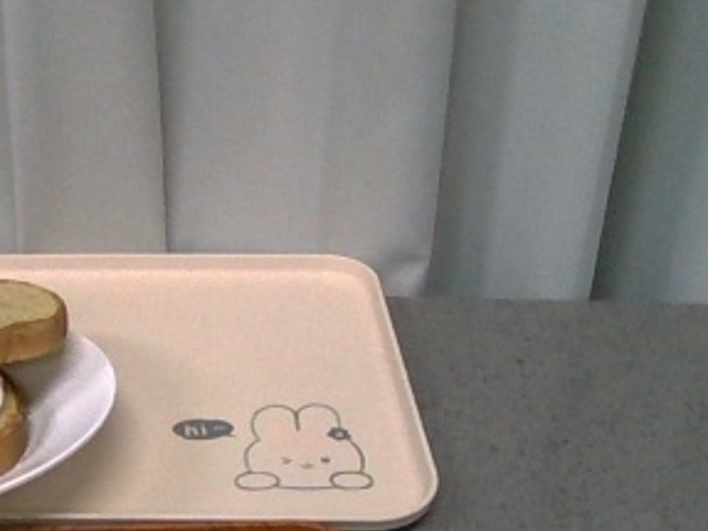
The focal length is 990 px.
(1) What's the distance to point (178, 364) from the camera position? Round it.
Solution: Approximately 57 cm
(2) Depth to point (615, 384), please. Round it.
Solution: Approximately 60 cm
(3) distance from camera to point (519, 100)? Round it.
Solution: Approximately 64 cm
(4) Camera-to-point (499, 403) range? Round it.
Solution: Approximately 57 cm
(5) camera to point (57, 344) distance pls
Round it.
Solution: Approximately 47 cm
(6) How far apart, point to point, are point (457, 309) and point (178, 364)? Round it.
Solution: Approximately 19 cm
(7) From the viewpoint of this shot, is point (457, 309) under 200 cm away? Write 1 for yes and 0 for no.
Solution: 1
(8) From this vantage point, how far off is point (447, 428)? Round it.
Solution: Approximately 54 cm
